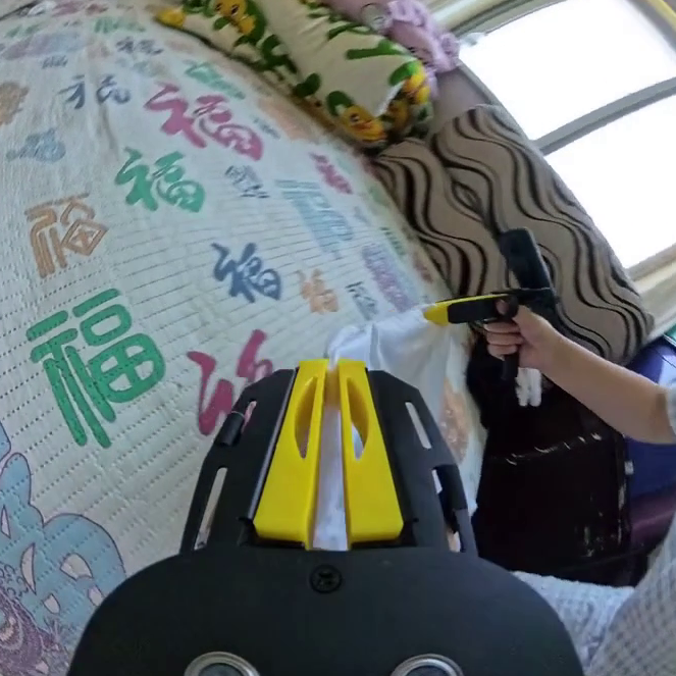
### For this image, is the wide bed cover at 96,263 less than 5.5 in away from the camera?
No

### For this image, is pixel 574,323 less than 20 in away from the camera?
No

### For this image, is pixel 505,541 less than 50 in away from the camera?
Yes

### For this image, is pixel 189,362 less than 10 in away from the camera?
Yes

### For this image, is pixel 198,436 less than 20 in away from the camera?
Yes

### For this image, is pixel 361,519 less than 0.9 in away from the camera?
No

